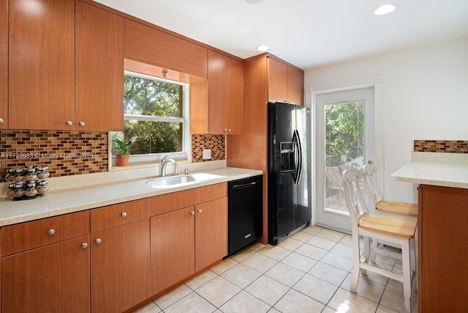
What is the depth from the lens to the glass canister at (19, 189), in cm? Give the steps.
Edge pixels: (18, 182), (18, 198)
True size across the line of sight ≈ 10.1 cm
Size in the image = 198 - 182 = 16 px
Focal length ≈ 240 px
Distance = focal length * true size / size in the image = 240 * 10.1 / 16 = 151.5 cm
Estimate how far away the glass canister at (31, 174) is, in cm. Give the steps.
Edge pixels: (30, 166), (30, 180)
True size across the line of sight ≈ 9.5 cm
Size in the image = 180 - 166 = 14 px
Distance = focal length * true size / size in the image = 240 * 9.5 / 14 = 162.9 cm
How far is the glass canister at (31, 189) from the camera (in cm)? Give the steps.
Edge pixels: (31, 181), (31, 197)
True size across the line of sight ≈ 10.3 cm
Size in the image = 197 - 181 = 16 px
Distance = focal length * true size / size in the image = 240 * 10.3 / 16 = 154.5 cm
